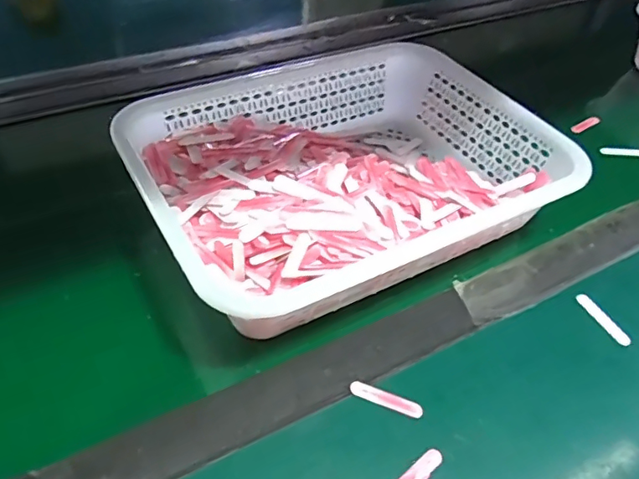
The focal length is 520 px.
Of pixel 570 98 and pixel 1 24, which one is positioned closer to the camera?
pixel 1 24

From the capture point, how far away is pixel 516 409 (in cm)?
37.7

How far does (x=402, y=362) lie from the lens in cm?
39.3

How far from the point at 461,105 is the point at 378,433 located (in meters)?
0.36

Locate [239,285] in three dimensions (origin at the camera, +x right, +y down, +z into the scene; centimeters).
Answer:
(-5.7, 3.2, 37.0)

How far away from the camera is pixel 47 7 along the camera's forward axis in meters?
0.99

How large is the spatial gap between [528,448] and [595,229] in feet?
0.82

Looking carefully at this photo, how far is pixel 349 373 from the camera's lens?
1.244ft

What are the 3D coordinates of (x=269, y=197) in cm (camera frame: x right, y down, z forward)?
(-4.0, -3.4, 41.8)

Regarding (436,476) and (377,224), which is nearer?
(436,476)

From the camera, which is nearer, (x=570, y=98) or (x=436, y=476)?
(x=436, y=476)

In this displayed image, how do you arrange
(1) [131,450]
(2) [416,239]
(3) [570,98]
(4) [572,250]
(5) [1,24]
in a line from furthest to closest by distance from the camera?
(3) [570,98] → (5) [1,24] → (4) [572,250] → (2) [416,239] → (1) [131,450]

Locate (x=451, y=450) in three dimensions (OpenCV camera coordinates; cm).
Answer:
(8.7, 13.9, 34.9)

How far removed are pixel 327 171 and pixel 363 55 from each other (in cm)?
18.9

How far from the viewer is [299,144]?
0.49 meters

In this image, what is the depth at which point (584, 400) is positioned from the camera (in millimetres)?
390

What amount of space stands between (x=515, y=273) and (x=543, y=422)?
0.444 feet

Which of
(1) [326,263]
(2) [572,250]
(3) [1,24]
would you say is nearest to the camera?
(1) [326,263]

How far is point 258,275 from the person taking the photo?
15.11 inches

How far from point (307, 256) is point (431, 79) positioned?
0.31 meters

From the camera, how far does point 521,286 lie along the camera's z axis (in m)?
0.45

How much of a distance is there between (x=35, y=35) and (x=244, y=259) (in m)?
0.90

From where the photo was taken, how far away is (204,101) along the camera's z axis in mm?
497
